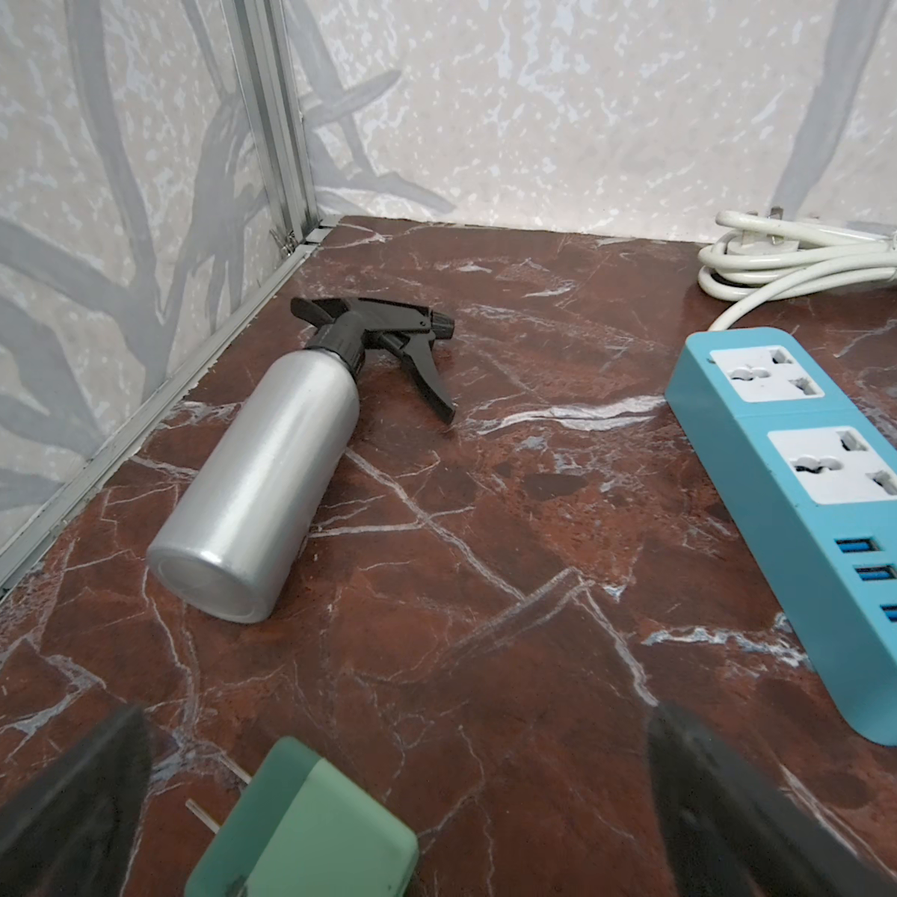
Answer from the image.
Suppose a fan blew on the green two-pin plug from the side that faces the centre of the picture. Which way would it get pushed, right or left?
left

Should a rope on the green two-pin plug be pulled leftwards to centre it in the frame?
no

